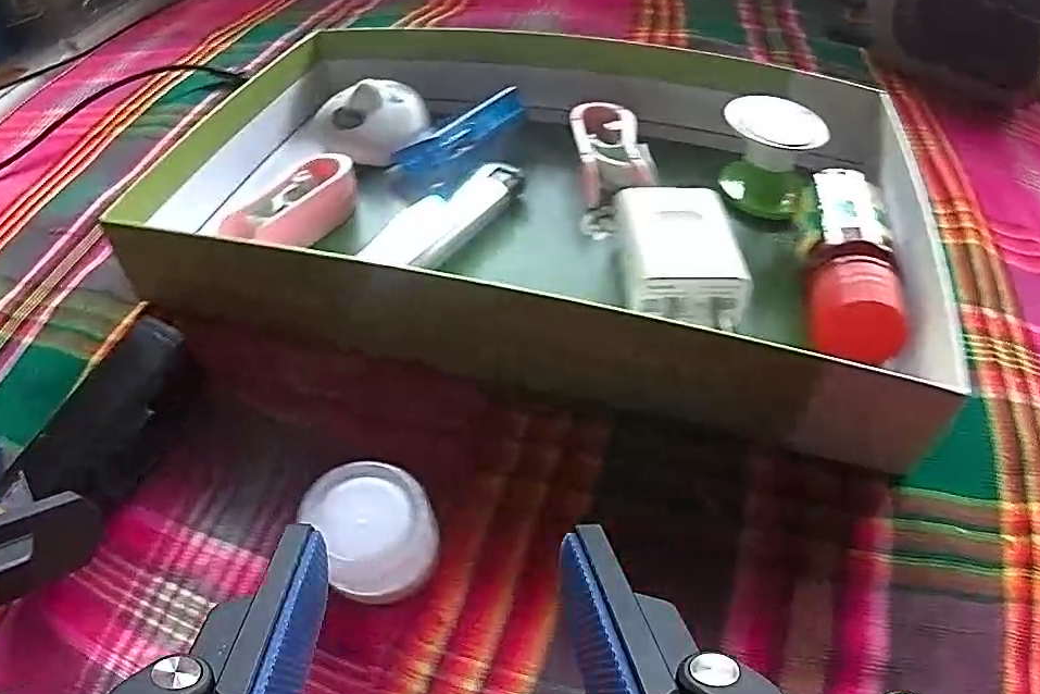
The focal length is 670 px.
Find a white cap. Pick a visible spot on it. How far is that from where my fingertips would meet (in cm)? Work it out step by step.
Where the fingertips would meet: pixel (442, 560), depth ≈ 12.9 cm
White cap: pixel (373, 534), depth ≈ 13.3 cm
Forward = object depth - fingertip depth = 13.3 - 12.9 = 0.4 cm
Right of the fingertips ≈ -1.4 cm
Down from the fingertips ≈ -0.4 cm
Total distance = √(forward² + right² + down²) = √(0.4² + (-1.4)² + (-0.4)²) = 1.5 cm
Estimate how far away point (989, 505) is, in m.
0.129
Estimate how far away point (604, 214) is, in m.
0.211
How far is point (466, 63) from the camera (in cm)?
25.5
